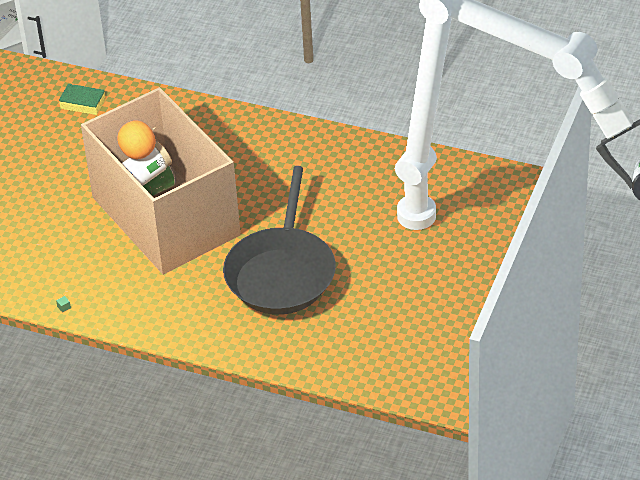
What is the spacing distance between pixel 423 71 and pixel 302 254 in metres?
0.528

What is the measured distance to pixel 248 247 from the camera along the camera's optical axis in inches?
187.57

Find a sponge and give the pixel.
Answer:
(82, 99)

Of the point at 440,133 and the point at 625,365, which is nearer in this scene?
the point at 625,365

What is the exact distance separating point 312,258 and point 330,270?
0.259 ft

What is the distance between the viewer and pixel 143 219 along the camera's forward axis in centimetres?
470.0

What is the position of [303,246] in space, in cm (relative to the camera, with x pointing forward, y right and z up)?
(477.2, -3.6, -1.4)

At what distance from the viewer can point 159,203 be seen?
461.2 cm

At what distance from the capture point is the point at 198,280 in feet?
15.542

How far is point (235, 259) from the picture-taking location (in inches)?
186.60

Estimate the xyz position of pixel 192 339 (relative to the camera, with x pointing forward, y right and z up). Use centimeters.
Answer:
(461.7, -26.6, -20.8)

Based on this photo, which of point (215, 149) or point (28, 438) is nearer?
point (215, 149)

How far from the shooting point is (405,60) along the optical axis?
6.436m

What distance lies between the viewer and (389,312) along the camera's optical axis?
4.647 m

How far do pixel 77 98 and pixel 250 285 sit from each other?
2.372 feet

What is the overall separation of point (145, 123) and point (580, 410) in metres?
1.369

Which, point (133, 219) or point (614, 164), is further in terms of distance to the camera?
point (133, 219)

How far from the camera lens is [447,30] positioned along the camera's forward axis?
4.410m
